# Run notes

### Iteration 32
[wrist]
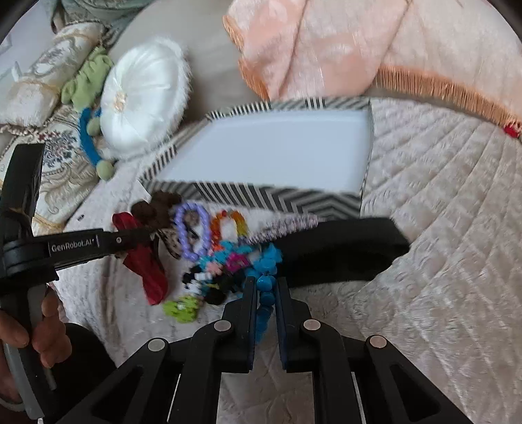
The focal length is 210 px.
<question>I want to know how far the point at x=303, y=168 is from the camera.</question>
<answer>25.1 cm.</answer>

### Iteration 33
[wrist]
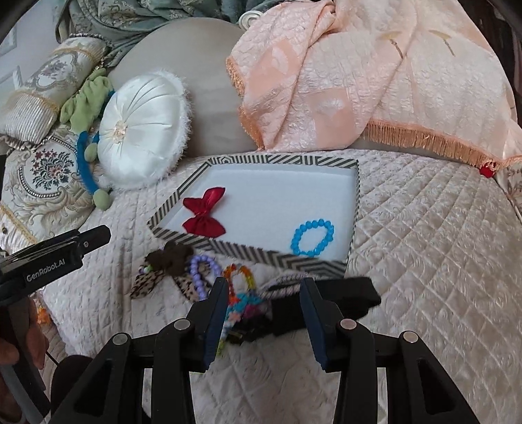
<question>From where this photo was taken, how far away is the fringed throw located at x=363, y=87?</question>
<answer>36.2 cm.</answer>
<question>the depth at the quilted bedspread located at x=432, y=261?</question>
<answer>21.0 cm.</answer>
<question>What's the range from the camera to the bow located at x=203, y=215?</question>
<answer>34.6 cm.</answer>

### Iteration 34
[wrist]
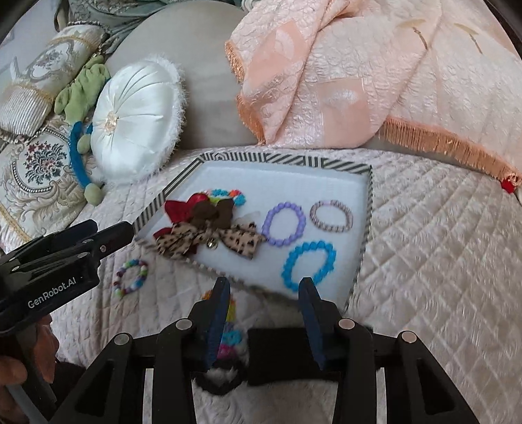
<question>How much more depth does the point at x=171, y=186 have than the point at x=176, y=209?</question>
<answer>5.7 cm.</answer>
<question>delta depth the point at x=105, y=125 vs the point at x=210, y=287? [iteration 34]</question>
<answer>22.9 cm.</answer>

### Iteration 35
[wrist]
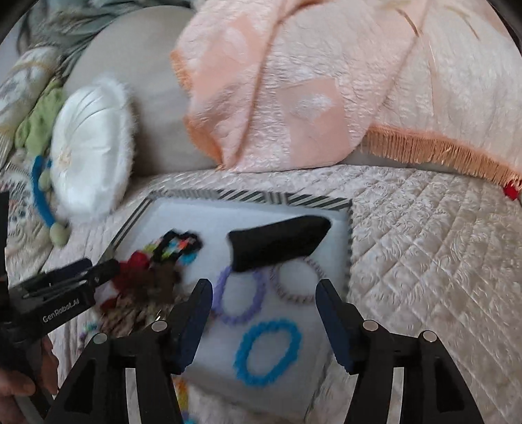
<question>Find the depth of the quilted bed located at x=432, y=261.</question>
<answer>18.3 cm.</answer>

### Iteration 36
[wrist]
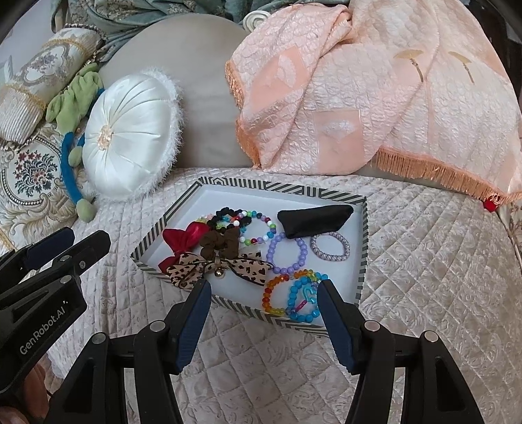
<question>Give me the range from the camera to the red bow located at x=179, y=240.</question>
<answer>31.6 cm.</answer>
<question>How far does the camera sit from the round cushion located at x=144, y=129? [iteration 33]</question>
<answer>48.4 cm.</answer>
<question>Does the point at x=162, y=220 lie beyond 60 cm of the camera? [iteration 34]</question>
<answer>No.</answer>
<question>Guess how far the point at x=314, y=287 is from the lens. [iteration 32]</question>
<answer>15.0 cm.</answer>
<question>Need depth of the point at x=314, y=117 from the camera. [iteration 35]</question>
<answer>29.5 cm.</answer>
